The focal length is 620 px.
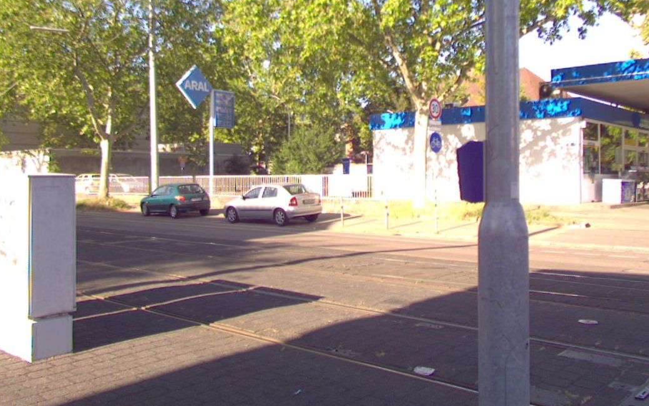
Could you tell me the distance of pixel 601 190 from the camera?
79.2ft

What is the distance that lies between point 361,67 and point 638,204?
39.3ft

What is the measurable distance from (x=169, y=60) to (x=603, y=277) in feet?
88.3

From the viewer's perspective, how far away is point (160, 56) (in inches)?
1249

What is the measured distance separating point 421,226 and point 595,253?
7.31 metres

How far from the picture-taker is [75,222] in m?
4.93

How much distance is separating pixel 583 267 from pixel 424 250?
3711 mm

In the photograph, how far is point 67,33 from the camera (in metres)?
30.6

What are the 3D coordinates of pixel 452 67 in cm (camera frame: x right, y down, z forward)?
(469, -483, 2246)

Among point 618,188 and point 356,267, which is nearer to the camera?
point 356,267

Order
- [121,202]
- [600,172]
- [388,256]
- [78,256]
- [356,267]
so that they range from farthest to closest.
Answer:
[121,202]
[600,172]
[388,256]
[356,267]
[78,256]

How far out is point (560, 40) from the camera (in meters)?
20.0

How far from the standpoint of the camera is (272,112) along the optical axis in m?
57.1

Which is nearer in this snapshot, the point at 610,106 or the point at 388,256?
the point at 388,256

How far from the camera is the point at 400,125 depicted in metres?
27.7

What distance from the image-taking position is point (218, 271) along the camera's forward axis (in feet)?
30.5

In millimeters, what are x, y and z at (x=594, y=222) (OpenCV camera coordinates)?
(8035, 562, 18395)

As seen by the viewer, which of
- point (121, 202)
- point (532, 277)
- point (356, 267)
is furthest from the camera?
point (121, 202)

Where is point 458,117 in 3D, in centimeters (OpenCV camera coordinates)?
(560, -349, 2572)

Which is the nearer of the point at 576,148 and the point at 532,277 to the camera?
the point at 532,277

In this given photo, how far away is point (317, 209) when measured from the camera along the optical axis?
71.4ft

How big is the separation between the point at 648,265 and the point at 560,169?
13.5 meters

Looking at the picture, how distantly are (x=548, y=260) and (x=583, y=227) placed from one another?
7.38 meters
